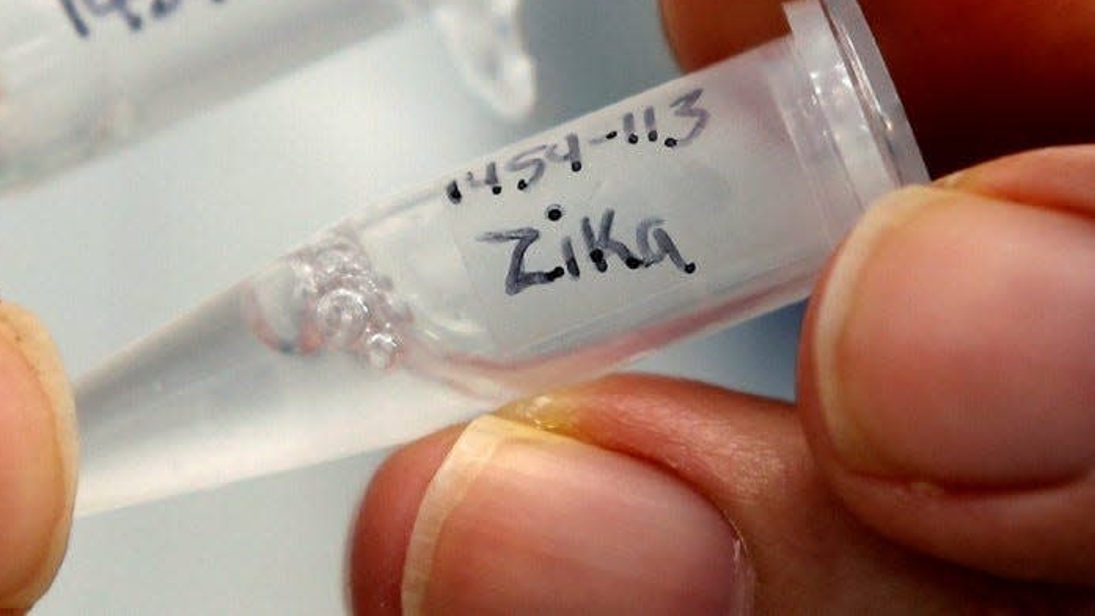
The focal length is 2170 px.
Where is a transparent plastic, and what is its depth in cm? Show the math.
Pixel: (517, 269)
Edge pixels: (84, 464), (894, 93)
Size in pixels = √((894 − 84)² + (464 − 93)²) = 891 px
Actual size ≈ 3.6 cm
Distance from the camera = focal length × actual size / size in pixels = 2170 × 3.6 / 891 = 8.8 cm
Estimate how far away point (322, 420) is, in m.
0.090
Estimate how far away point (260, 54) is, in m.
0.104
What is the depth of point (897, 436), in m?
0.086
